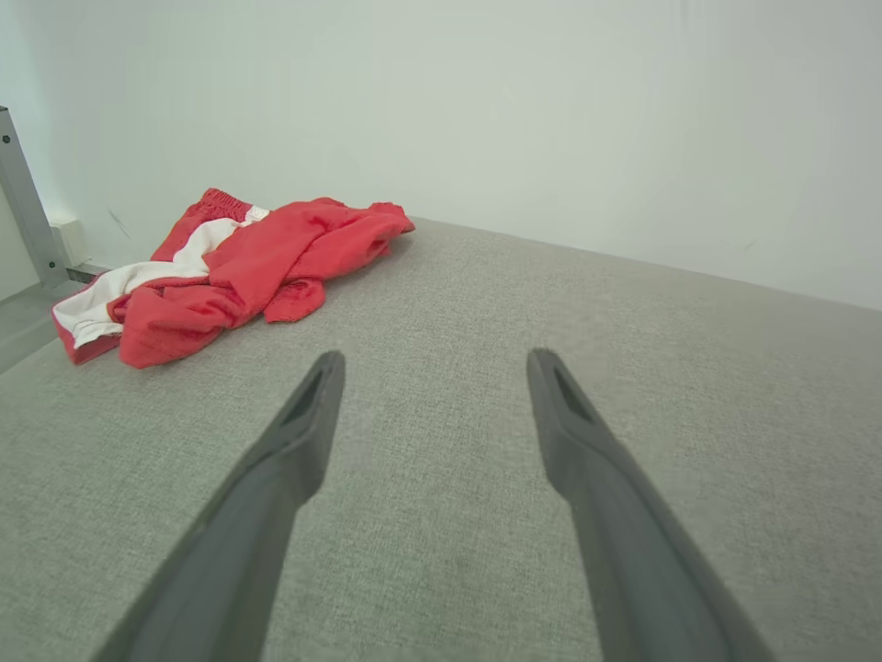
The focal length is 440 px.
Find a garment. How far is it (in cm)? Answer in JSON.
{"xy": [236, 268], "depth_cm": 31.0}
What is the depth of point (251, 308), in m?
0.291
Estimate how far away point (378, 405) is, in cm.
24.6
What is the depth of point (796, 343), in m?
0.328
